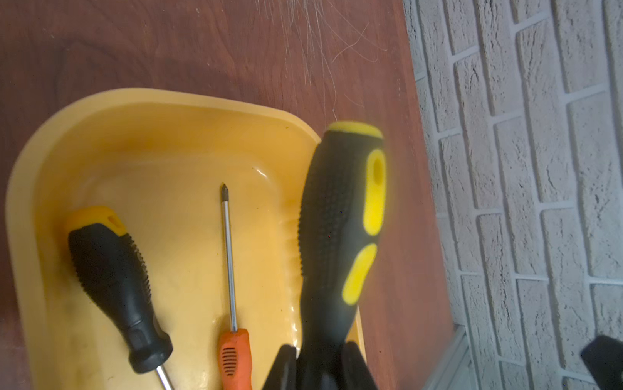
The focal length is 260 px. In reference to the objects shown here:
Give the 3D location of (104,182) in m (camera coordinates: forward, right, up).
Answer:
(0.153, -0.118, 0.007)

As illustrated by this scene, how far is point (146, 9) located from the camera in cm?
18.5

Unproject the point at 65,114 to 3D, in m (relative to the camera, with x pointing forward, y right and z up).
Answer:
(0.100, -0.091, 0.028)

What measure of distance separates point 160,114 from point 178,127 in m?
0.017

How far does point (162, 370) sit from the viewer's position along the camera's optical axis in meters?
0.155

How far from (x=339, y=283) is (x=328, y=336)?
1.5 centimetres

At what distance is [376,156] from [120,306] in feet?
0.471

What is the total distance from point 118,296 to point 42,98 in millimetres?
107

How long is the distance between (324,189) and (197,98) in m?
0.092

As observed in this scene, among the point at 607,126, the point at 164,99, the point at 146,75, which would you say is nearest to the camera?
the point at 164,99

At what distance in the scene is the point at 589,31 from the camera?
1.124ft

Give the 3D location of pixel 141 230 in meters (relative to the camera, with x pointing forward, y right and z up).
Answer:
(0.161, -0.103, -0.021)

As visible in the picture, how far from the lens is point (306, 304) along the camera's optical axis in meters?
0.079

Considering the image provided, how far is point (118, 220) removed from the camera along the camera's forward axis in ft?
0.462

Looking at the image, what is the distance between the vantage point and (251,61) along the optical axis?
0.238 metres

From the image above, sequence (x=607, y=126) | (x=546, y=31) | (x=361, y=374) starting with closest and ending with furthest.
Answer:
(x=361, y=374) → (x=607, y=126) → (x=546, y=31)

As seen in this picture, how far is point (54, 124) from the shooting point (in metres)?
0.098

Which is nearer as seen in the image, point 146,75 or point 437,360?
point 146,75

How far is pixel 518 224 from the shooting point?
0.428 metres

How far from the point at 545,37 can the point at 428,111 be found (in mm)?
183

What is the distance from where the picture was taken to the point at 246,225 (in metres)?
0.208

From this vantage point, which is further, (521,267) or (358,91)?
(521,267)

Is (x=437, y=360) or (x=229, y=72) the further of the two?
(x=437, y=360)
